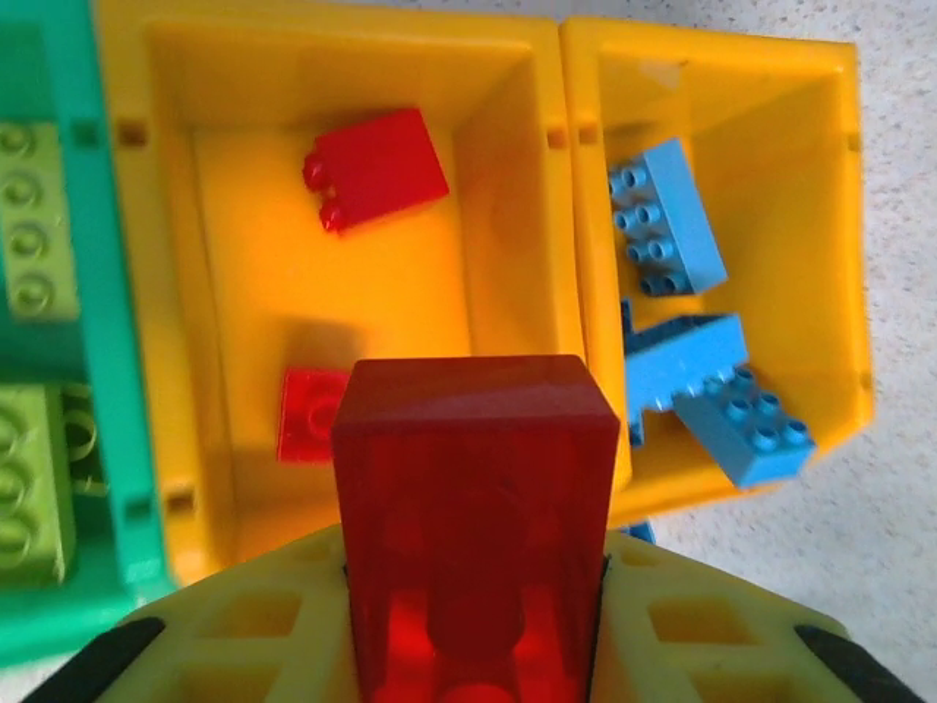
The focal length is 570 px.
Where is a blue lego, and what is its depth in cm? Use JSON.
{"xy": [662, 220], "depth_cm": 23.5}
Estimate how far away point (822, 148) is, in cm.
21.0
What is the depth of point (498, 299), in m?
0.21
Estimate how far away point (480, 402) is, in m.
0.06
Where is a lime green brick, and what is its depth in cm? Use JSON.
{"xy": [34, 211], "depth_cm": 18.3}
